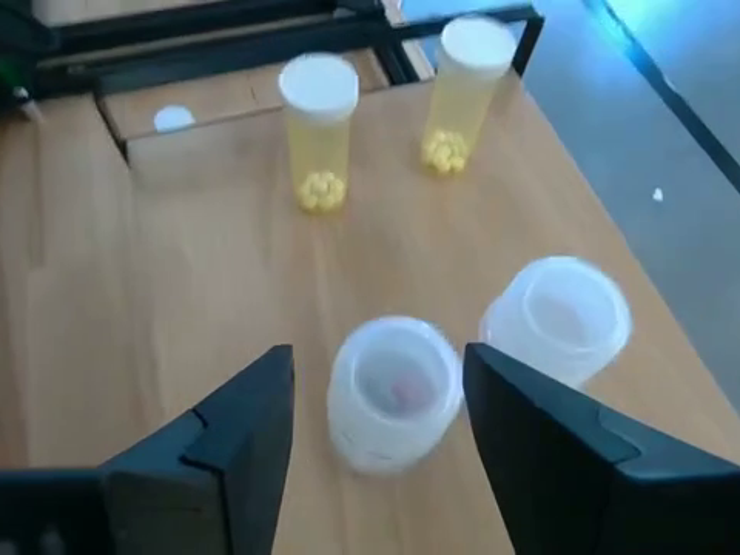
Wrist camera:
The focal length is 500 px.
- Estimate, in the real 3D scene, the distance from point x=119, y=296 to point x=702, y=281. (in centimetres)
- Taking depth into account, point x=119, y=296 and point x=702, y=281 are 151.0 cm apart.
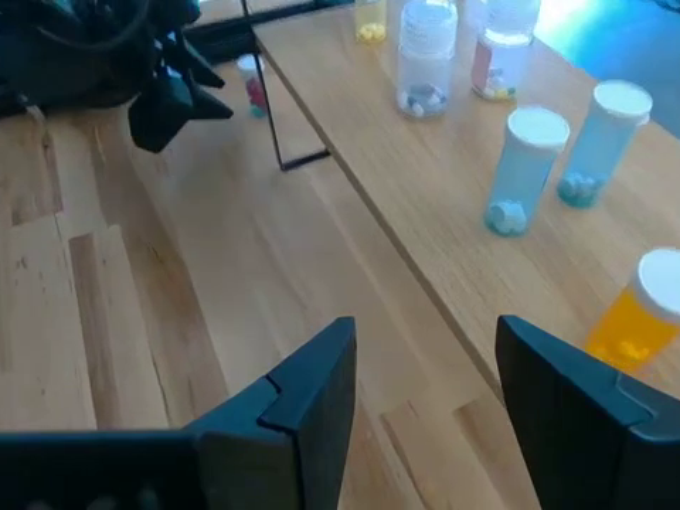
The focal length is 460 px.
- Estimate, in the real 3D scene, the distance from point x=642, y=349 to point x=231, y=23. (in centimetres)
- Taking depth into account, point x=642, y=349 and point x=231, y=23 are 64.6 cm apart.
